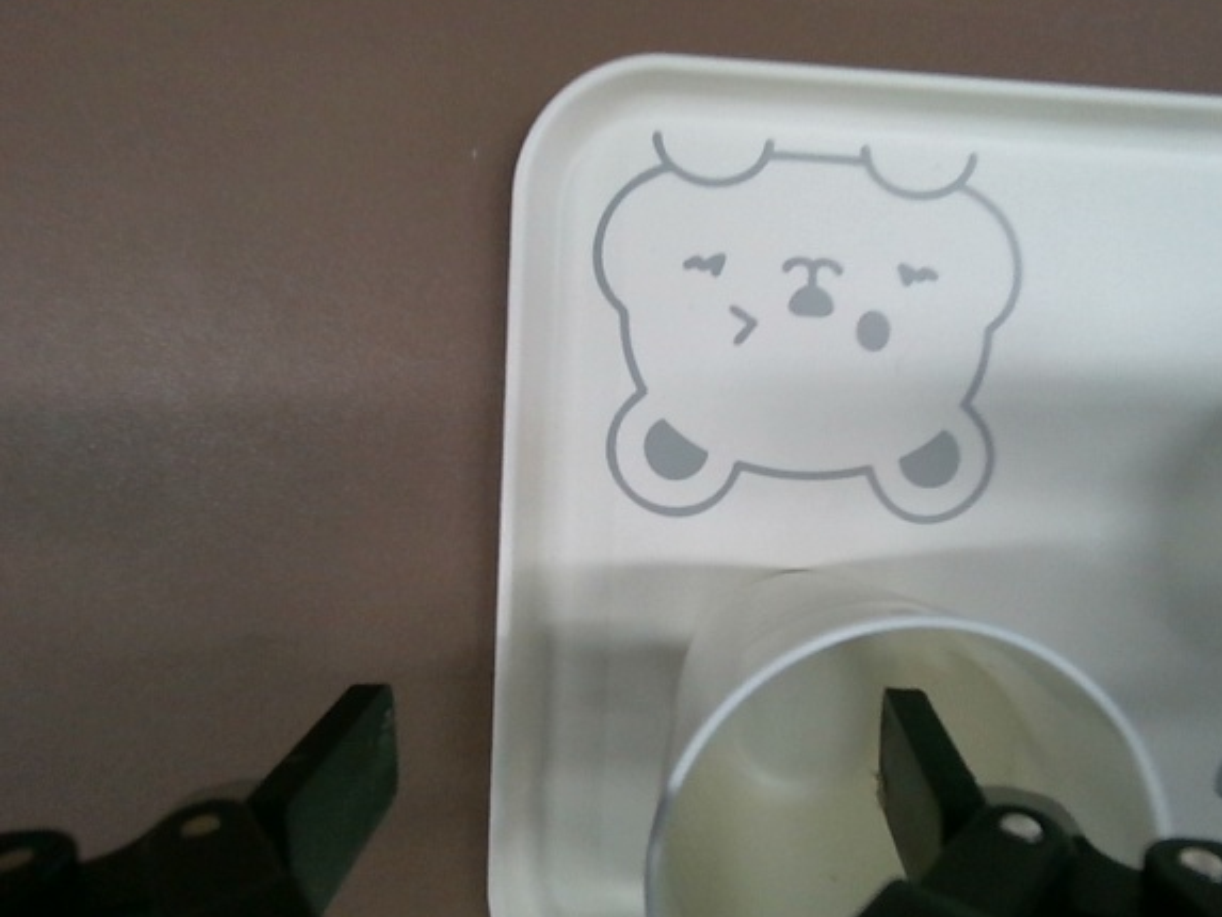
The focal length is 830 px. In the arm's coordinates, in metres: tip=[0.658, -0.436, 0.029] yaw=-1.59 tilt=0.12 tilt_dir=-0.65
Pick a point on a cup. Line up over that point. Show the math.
Cup: pixel (770, 832)
Where the gripper would land: (637, 733)
Error right in the picture: about 0.031 m
Error up in the picture: about -0.034 m
Picture right, in the arm's axes = (cos(yaw), sin(yaw)) = (cos(-1.59), sin(-1.59)) = (-0.019, -1.000)
Picture up, in the arm's axes = (-sin(yaw), cos(yaw)) = (1.000, -0.019)
Move = error right * picture right + error up * picture up = 0.031 * (-0.019, -1.000) + (-0.034) * (1.000, -0.019) = (-0.035, -0.030) m
New position = tip + move = (0.658, -0.436) + (-0.035, -0.030) = (0.623, -0.466) m
Length of the move = sqrt((-0.035)^2 + (-0.030)^2) = 0.046 m
Already lined up (within 0.02 m)? 0.046 >= 0.02, so no
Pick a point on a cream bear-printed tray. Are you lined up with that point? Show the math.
Cream bear-printed tray: pixel (997, 348)
Where the gripper would land: (637, 733)
Error right in the picture: about 0.090 m
Error up in the picture: about 0.079 m
Picture right, in the arm's axes = (cos(yaw), sin(yaw)) = (cos(-1.59), sin(-1.59)) = (-0.019, -1.000)
Picture up, in the arm's axes = (-sin(yaw), cos(yaw)) = (1.000, -0.019)
Move = error right * picture right + error up * picture up = 0.090 * (-0.019, -1.000) + 0.079 * (1.000, -0.019) = (0.077, -0.092) m
New position = tip + move = (0.658, -0.436) + (0.077, -0.092) = (0.735, -0.528) m
Length of the move = sqrt(0.077^2 + (-0.092)^2) = 0.120 m
Lined up (within 0.02 m)? 0.120 >= 0.02, so no
